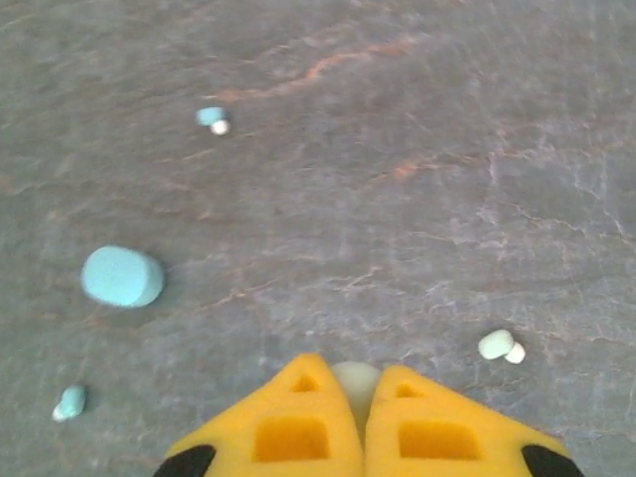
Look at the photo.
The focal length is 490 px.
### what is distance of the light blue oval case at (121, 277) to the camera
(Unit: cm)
Approximately 35.4 cm.

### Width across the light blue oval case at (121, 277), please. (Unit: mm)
Somewhere near 41 mm.

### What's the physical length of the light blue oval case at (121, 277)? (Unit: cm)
That's around 6.2 cm.

